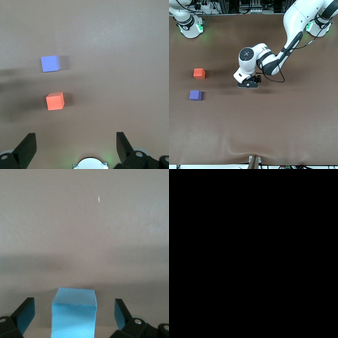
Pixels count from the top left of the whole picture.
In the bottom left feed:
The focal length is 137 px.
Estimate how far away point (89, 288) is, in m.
0.223
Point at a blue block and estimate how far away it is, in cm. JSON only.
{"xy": [74, 313], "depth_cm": 17.0}
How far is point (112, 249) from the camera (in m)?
0.215
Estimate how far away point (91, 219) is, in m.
0.211
